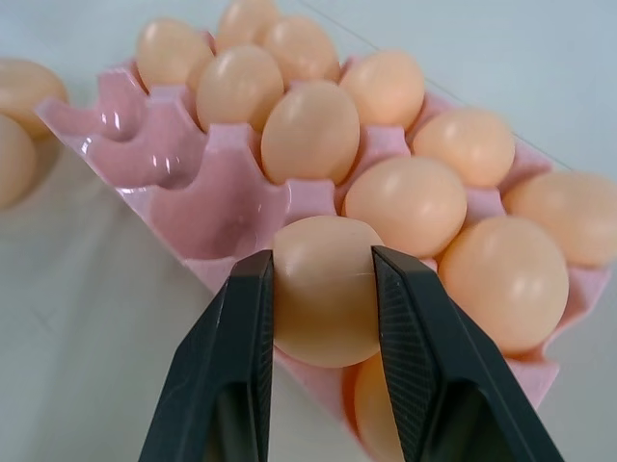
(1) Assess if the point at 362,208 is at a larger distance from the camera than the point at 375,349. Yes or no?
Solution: Yes
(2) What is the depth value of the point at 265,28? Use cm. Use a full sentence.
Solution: The estimated depth of the point at 265,28 from the camera is 18.7cm.
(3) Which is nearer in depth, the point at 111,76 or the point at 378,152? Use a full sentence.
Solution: In the depth comparison of the point at 111,76 and the point at 378,152, the closer one is the point at 378,152.
